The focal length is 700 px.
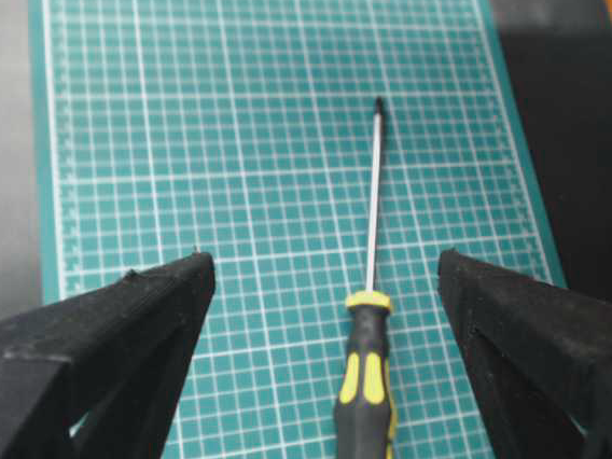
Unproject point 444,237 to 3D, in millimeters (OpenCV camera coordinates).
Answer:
(79, 5, 400)

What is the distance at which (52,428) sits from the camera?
7.8 cm

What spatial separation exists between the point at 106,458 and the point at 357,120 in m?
0.318

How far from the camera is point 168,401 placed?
5.47 inches

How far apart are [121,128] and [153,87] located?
3.0 cm

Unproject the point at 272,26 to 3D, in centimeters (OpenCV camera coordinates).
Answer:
(-2.0, -12.0, 41.6)

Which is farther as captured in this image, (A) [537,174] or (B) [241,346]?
(A) [537,174]

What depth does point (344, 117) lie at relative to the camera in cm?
40.9

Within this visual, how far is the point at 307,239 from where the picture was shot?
37.9 centimetres

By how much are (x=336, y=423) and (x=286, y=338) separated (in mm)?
51

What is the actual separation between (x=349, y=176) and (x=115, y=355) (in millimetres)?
308

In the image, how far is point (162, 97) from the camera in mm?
384

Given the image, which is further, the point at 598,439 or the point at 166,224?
the point at 166,224

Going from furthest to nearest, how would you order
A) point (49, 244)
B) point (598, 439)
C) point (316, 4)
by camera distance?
1. point (316, 4)
2. point (49, 244)
3. point (598, 439)

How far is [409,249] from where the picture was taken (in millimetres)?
392

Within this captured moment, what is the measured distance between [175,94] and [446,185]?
0.537 ft

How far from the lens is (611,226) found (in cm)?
43.1

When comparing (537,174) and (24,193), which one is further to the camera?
(537,174)

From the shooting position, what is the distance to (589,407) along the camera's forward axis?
0.084 meters

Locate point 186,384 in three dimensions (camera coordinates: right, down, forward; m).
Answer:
(-0.058, 0.075, 0.340)

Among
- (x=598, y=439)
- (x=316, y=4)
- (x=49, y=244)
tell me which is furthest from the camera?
(x=316, y=4)

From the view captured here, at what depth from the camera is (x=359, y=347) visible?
1.135ft
